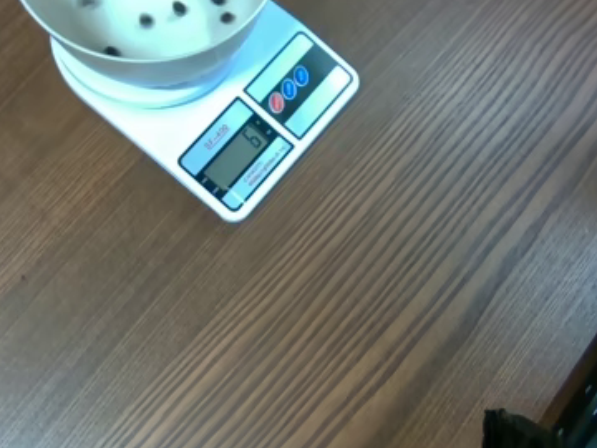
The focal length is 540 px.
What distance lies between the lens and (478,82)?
1.460ft

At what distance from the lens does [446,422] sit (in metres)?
0.38

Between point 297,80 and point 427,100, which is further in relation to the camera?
point 427,100

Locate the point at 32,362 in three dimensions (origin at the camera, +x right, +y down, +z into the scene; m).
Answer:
(-0.181, 0.094, 0.346)

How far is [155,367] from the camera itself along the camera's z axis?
357 millimetres

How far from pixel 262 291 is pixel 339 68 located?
6.87 inches

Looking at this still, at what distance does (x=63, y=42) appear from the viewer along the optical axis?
0.29m

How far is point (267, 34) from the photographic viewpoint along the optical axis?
1.325 feet

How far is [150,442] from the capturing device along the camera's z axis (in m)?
0.34

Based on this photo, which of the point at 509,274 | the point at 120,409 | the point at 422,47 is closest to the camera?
the point at 120,409

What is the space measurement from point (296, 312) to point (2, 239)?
0.21m

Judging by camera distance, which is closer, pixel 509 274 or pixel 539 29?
pixel 509 274

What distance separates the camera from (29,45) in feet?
1.31

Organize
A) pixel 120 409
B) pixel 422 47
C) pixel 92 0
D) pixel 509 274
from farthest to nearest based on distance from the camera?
pixel 422 47
pixel 509 274
pixel 92 0
pixel 120 409

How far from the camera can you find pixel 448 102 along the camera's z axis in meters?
0.44

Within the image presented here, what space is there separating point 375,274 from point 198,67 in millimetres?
188

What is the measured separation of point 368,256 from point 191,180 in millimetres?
139

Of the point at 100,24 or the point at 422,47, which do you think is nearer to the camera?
the point at 100,24

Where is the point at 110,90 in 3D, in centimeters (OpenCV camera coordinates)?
(-12.7, -9.0, 35.5)

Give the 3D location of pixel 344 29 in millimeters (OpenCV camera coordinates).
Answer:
(35, -155, 441)

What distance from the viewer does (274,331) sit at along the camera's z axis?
0.38 meters

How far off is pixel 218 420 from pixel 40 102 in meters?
0.27

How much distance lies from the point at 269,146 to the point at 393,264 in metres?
0.12
